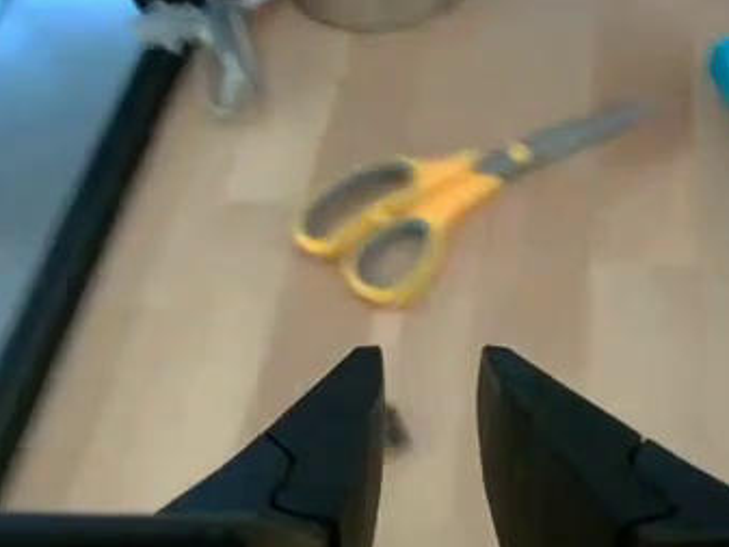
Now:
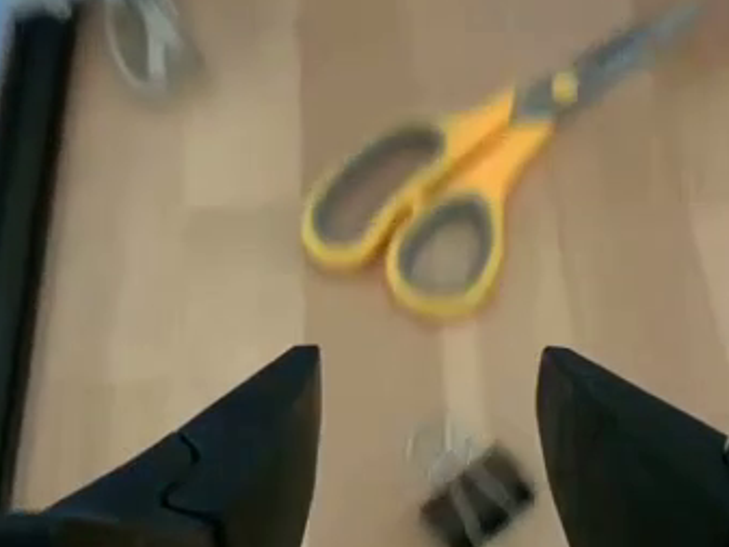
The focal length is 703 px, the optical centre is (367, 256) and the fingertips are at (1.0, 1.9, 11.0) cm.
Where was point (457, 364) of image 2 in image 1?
[381, 338]
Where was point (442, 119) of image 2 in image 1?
[415, 164]
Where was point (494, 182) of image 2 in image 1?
[440, 214]
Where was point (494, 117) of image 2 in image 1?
[455, 167]
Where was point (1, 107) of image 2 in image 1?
[116, 110]
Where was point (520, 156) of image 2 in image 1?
[466, 198]
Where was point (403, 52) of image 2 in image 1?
[407, 111]
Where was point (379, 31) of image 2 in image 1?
[396, 92]
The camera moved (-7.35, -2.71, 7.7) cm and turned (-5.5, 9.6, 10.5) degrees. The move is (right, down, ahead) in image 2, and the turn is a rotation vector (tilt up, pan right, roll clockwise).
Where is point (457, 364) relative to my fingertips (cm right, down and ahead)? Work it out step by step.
Match in image 1: (381, 338)
Lens distortion: small
Without the rotation = (381, 338) rotated by (5.5, -9.6, -10.5) degrees = (272, 278)
Disparity in x = 272 − 457 = -185 px
Pixels from centre = 272 − 367 = -95 px
Depth = (focal length × move right − pixels from centre × move ahead) ÷ disparity = (703 × (-7.35) − (-95) × 7.7) ÷ (-185) = (-5167.05 − (-731.5)) ÷ (-185) = -4435.55 ÷ (-185) = 24.0 cm
Right of the camera = (x − centre x) × depth ÷ focal length = (457 − 367) × 24.0 ÷ 703 = 3.1 cm
Down from the camera = (y − centre y) × depth ÷ focal length = (364 − 256) × 24.0 ÷ 703 = 3.7 cm
From the fingertips = (right, down, depth) − fingertips = (3.1, 3.7, 24.0) − (1.0, 1.9, 11.0) = (2.1, 1.8, 13.0) cm
Between the fingers? no
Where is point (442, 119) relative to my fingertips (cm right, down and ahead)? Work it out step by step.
Match in image 1: (415, 164)
Lens distortion: small
Without the rotation = (415, 164) rotated by (5.5, -9.6, -10.5) degrees = (273, 97)
Disparity in x = 273 − 442 = -169 px
Pixels from centre = 273 − 367 = -94 px
Depth = (focal length × move right − pixels from centre × move ahead) ÷ disparity = (703 × (-7.35) − (-94) × 7.7) ÷ (-169) = (-5167.05 − (-723.8)) ÷ (-169) = -4443.25 ÷ (-169) = 26.3 cm
Right of the camera = (x − centre x) × depth ÷ focal length = (442 − 367) × 26.3 ÷ 703 = 2.8 cm
Down from the camera = (y − centre y) × depth ÷ focal length = (119 − 256) × 26.3 ÷ 703 = -5.1 cm
From the fingertips = (right, down, depth) − fingertips = (2.8, -5.1, 26.3) − (1.0, 1.9, 11.0) = (1.8, -7.0, 15.3) cm
Between the fingers? no
